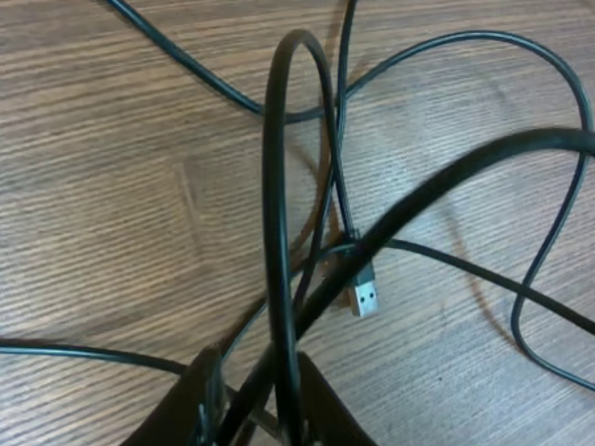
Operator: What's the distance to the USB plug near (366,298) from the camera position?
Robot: 17.8 centimetres from the camera.
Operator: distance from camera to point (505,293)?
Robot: Maybe 22.5 centimetres.
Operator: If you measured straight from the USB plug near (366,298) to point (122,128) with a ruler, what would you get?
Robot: Roughly 11.4 centimetres in a straight line.
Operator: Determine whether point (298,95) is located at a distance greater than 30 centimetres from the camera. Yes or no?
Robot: No
